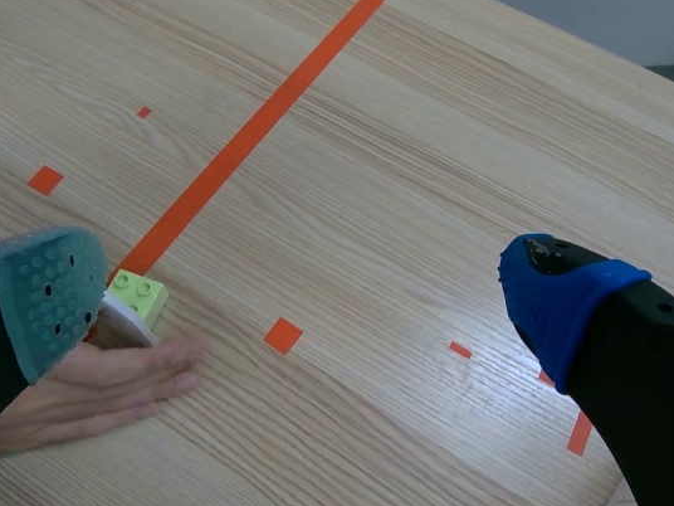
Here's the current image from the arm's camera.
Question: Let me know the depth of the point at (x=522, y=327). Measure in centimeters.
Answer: 10.3

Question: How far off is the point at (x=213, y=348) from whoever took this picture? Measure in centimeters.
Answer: 33.1

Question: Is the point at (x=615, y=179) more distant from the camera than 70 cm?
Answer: No.

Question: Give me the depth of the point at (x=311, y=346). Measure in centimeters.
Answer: 33.5

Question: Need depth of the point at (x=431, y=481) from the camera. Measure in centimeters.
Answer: 30.8

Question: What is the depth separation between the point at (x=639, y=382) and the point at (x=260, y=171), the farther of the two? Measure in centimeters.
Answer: 30.9

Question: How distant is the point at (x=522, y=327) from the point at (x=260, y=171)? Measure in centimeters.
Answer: 30.9

